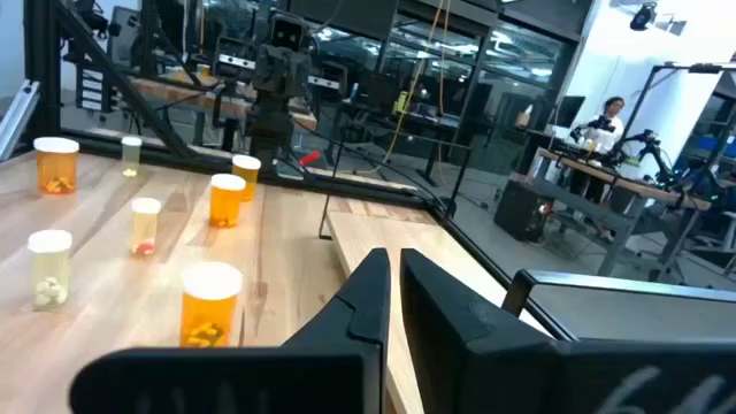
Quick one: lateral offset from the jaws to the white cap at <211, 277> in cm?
13.4 cm to the left
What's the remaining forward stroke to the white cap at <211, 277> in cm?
16.1 cm
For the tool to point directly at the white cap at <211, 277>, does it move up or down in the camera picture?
Down
